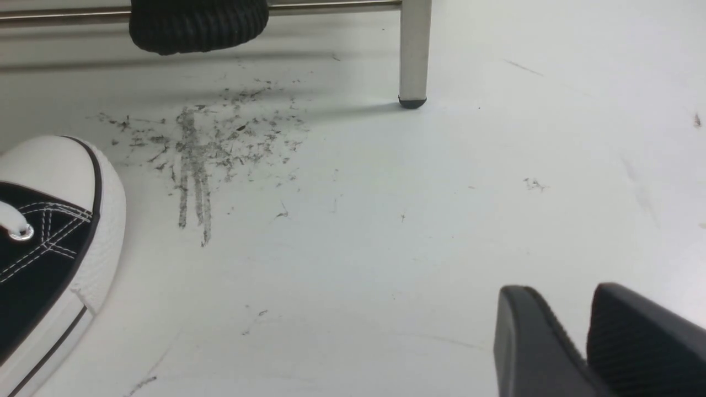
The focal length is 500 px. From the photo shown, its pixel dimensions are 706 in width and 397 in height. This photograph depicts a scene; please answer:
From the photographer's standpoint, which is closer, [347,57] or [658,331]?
[658,331]

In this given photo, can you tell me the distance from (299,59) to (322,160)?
0.14 meters

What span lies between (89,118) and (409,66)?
0.847 feet

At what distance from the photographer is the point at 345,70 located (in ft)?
1.46

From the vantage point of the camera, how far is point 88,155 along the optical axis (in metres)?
0.30

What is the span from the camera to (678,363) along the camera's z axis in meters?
0.09

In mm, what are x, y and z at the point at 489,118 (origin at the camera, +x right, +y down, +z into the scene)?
(104, -66, 391)

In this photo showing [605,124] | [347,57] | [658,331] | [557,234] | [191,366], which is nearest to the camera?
[658,331]

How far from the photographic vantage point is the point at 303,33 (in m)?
0.50

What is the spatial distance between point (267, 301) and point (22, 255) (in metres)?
0.12

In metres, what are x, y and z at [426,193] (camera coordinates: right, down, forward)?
(0.047, -0.006, 0.335)

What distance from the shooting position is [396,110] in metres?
0.40

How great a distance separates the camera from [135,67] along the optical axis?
45.9cm

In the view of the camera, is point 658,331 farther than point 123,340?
No

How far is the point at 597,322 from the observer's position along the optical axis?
117 mm

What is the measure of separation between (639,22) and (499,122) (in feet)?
0.75

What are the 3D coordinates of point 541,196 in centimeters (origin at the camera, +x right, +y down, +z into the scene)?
(12.2, -0.4, 32.9)

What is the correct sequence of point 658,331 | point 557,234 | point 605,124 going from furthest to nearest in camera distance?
point 605,124 > point 557,234 > point 658,331

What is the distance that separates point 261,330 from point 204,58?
298 mm

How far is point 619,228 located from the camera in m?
0.31

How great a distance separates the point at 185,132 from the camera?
389mm

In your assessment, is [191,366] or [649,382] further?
[191,366]

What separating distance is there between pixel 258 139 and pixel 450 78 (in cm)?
17.5
